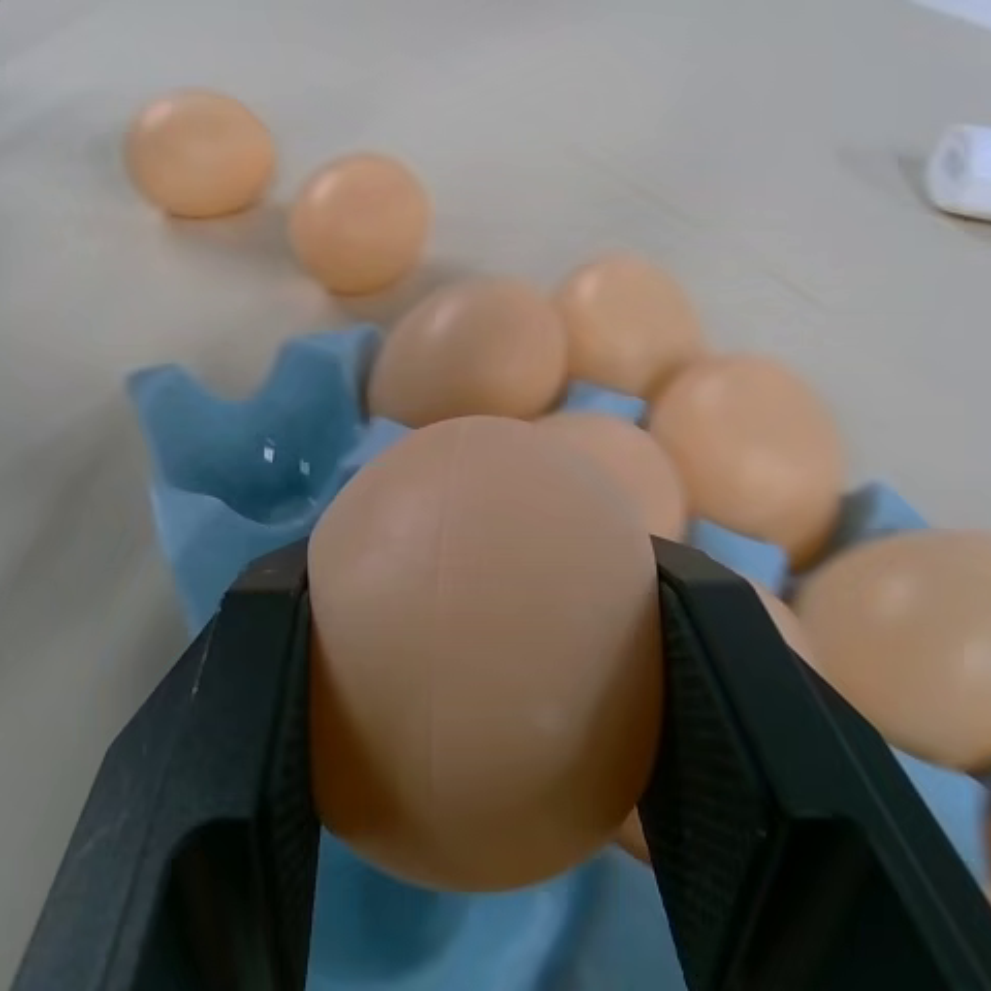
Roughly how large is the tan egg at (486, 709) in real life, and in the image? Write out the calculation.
Actual span ≈ 4.6 cm
Endpoints: (483, 417), (489, 888)
Apparent span = √((489 − 483)² + (888 − 417)²) = 471 px
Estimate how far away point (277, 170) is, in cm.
31.9
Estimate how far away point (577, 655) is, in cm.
7.1
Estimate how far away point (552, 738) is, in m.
0.070
